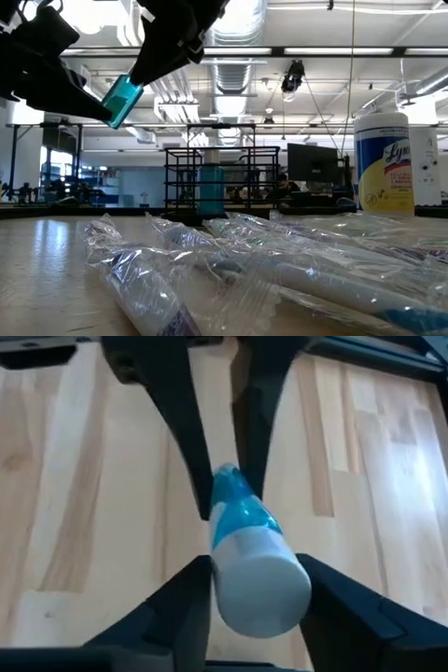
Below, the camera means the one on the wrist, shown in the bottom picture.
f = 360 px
**Question:** Which is farther away in this picture, the white cap at (253, 582) or the spot at pixel (405, 435)?
**Answer:** spot at pixel (405, 435)

**Question:** Estimate, in the real 3D scene, the distance from the white cap at (253, 582) to the spot at pixel (155, 549). Report lengths in mm.
**Answer:** 212

**Question:** Estimate the camera's range to the spot at pixel (379, 523). Report lengths in mm.
**Answer:** 361

**Question:** Determine whether the spot at pixel (371, 569) is positioned farther from the camera than the spot at pixel (414, 382). Return a boolean.
**Answer:** False

**Question:** In this picture, how far from the camera is the spot at pixel (136, 467)? Report lengths in mm.
**Answer:** 306

**Question:** From the camera, how far is the spot at pixel (6, 539)? Report lengths in mm.
**Answer:** 257

**Question:** is the spot at pixel (155, 549) closer than 200 millimetres to the camera
Return a boolean.
**Answer:** False

